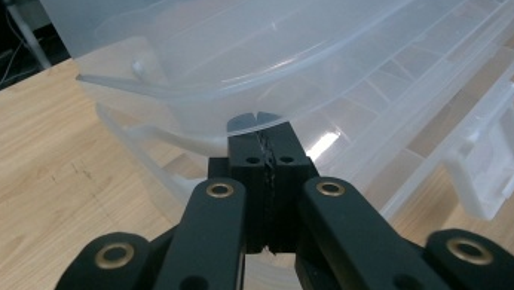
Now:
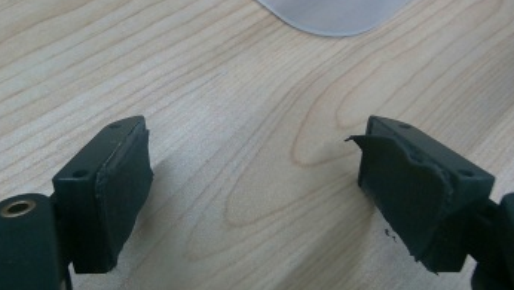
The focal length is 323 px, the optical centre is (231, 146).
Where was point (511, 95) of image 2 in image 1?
out of view
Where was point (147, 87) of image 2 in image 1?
out of view
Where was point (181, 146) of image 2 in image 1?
out of view
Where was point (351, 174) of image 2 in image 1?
out of view
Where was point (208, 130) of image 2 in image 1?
out of view
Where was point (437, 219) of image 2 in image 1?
on the gripper
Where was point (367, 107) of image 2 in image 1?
out of view
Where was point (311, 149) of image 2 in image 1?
out of view
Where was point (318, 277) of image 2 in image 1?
out of view
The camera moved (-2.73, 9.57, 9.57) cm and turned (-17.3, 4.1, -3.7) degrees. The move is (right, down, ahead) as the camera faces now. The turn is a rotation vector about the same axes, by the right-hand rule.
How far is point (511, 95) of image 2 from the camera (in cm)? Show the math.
In image 1: out of view, so can't triangulate
Estimated depth ≈ 12.3 cm
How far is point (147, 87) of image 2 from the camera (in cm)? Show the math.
In image 1: out of view, so can't triangulate
Estimated depth ≈ 12.0 cm
